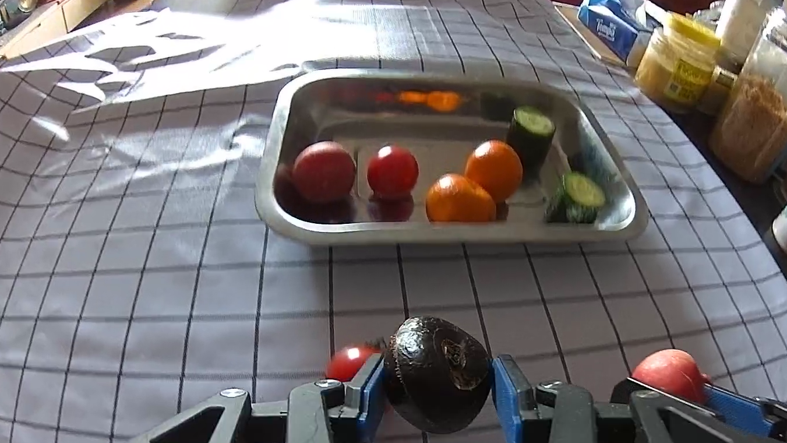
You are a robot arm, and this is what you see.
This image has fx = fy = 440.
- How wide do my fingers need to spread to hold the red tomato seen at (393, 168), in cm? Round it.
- 3 centimetres
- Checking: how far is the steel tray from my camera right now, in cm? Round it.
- 32 centimetres
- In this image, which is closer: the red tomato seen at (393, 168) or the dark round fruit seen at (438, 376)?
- the dark round fruit
